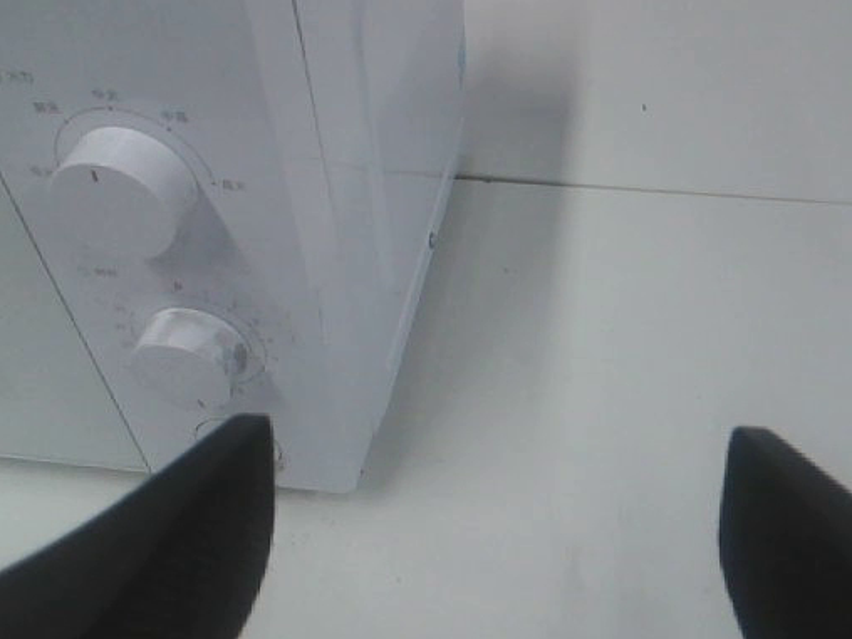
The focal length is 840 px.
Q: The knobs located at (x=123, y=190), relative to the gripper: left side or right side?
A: Left!
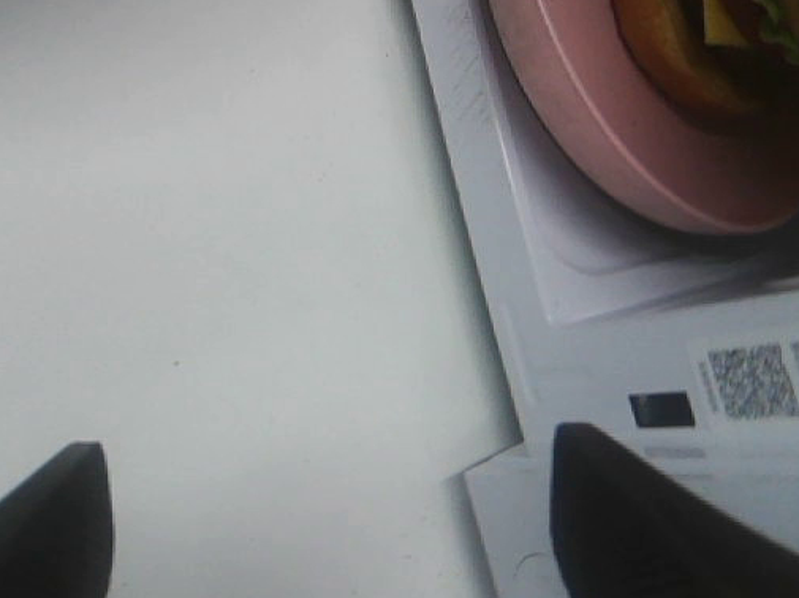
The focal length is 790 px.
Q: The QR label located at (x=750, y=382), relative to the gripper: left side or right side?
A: Right!
